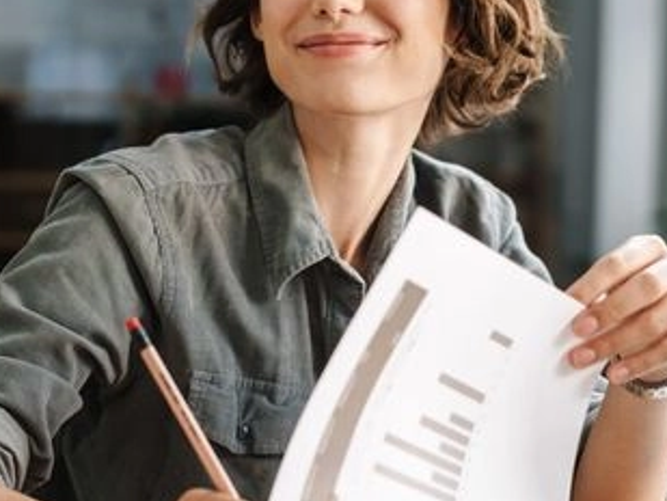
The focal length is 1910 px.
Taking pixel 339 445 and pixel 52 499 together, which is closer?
pixel 339 445

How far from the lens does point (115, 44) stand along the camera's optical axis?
202 inches

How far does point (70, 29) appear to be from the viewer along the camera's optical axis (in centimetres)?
512

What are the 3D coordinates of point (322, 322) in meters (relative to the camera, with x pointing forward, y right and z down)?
(1.68, -0.01, 0.06)

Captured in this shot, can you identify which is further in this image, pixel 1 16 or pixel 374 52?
pixel 1 16

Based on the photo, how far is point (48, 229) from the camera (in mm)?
1597

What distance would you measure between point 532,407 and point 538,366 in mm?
28

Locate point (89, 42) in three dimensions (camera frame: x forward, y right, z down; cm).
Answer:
(512, -66, -56)

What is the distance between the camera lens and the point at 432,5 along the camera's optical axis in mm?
1684

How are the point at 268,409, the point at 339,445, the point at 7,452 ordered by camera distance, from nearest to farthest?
the point at 339,445, the point at 7,452, the point at 268,409

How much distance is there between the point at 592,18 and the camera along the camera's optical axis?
16.1 ft

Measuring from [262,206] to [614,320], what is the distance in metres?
0.48

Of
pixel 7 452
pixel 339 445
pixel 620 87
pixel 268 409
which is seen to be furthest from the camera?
pixel 620 87

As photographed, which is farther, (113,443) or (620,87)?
(620,87)

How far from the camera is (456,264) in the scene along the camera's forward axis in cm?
115

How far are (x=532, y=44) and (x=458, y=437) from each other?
0.76 m

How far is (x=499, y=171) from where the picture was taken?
4.98 metres

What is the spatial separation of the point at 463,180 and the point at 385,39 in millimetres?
247

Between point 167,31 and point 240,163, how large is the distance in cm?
347

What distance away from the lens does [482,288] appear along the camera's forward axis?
3.84ft

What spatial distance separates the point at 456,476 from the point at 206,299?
1.66 ft

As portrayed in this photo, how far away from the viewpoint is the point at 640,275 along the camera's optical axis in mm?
1295

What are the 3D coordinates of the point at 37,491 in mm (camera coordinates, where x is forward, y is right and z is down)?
(1713, -267, 217)
